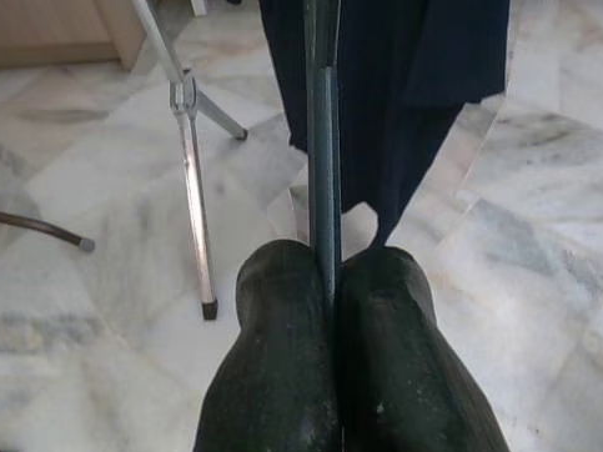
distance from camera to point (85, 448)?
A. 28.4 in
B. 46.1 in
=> A. 28.4 in
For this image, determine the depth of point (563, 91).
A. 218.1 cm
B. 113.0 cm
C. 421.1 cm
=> B. 113.0 cm
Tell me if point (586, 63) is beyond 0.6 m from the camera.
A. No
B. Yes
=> B. Yes
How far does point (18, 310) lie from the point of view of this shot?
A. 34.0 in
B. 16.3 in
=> A. 34.0 in
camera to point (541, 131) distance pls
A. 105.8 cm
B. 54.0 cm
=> A. 105.8 cm
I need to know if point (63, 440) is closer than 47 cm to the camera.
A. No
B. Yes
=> A. No
